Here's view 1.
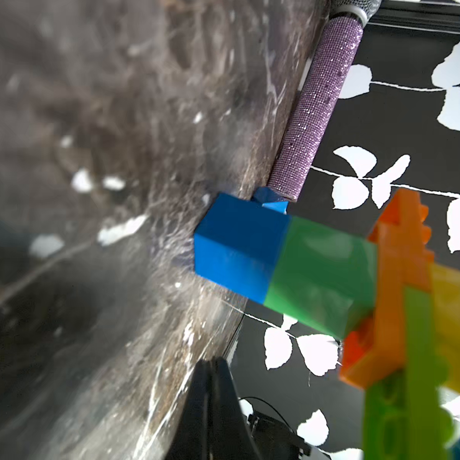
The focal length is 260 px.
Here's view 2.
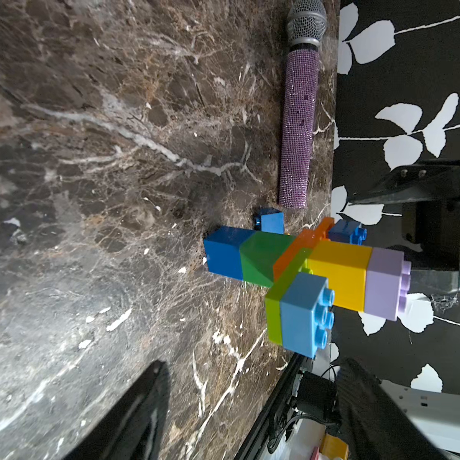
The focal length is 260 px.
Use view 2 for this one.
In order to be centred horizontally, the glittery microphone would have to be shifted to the left.
